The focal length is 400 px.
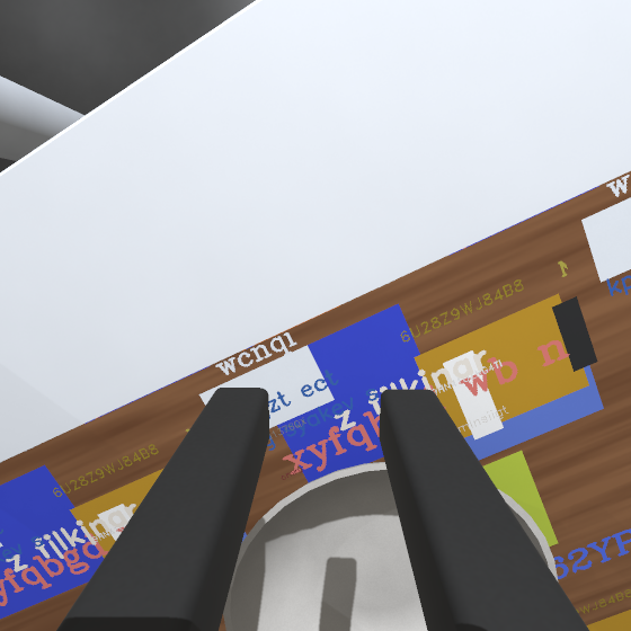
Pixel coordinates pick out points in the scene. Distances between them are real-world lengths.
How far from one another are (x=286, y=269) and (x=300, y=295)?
0.013 meters

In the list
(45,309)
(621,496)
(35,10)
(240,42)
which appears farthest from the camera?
(35,10)

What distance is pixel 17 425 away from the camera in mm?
186

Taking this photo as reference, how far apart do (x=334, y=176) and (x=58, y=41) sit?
102.9 centimetres

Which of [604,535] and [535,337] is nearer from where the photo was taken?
[535,337]

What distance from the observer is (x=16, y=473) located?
0.190 m

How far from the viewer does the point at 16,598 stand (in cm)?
20.7

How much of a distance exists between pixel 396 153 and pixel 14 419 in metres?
0.206

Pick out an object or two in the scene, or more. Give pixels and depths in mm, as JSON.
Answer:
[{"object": "bowl", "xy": [336, 560], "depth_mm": 199}]

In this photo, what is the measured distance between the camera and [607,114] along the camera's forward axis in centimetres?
16.0

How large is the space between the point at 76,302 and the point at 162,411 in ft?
0.199

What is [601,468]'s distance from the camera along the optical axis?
0.194m

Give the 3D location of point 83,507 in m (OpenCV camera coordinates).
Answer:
(-0.112, 0.093, 0.195)

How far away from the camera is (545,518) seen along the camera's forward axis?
0.657 feet

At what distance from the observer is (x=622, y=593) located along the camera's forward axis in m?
0.211

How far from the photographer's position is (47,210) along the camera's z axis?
0.165m

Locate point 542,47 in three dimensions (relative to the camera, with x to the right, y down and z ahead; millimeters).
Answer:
(86, -102, 154)

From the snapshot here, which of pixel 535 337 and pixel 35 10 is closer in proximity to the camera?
pixel 535 337
